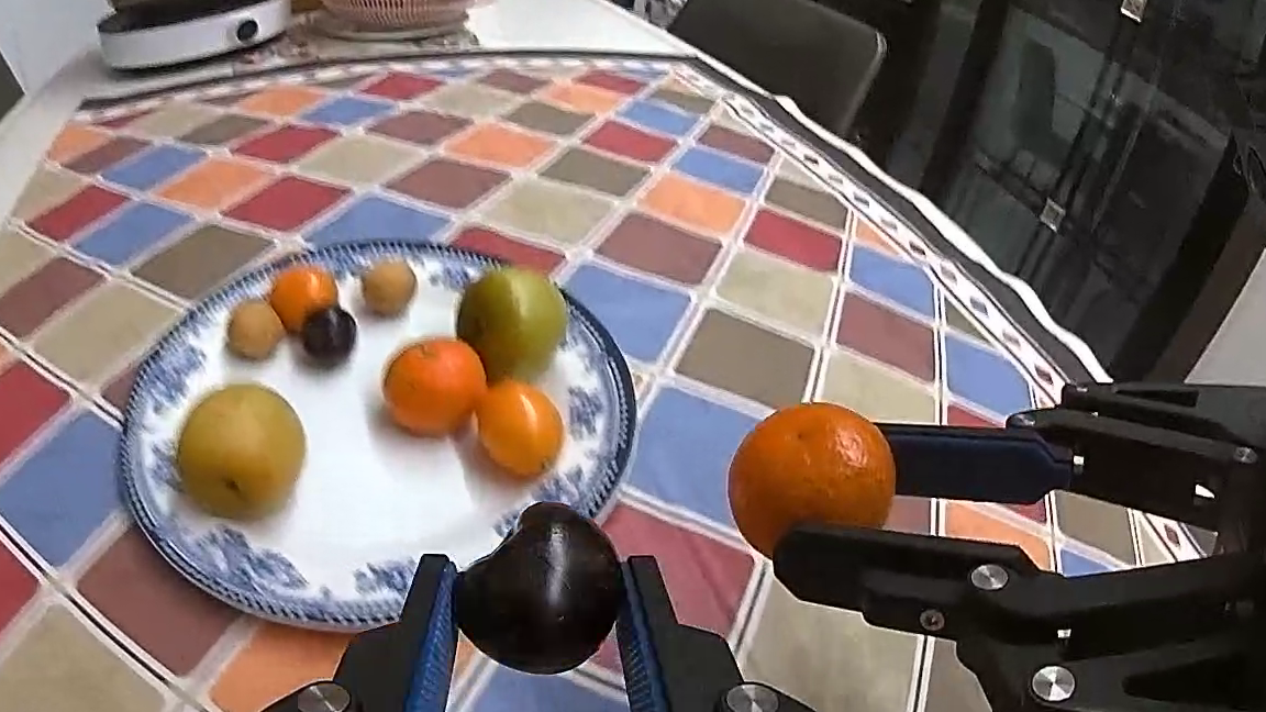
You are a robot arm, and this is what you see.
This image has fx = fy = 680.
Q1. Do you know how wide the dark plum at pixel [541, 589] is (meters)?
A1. Just about 0.030 m.

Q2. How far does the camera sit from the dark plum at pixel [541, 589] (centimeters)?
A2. 10.9 cm from the camera.

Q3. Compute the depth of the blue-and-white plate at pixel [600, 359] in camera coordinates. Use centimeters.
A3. The depth is 30.2 cm.

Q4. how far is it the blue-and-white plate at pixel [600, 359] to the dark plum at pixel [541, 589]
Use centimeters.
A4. Best guess: 20.1 cm.

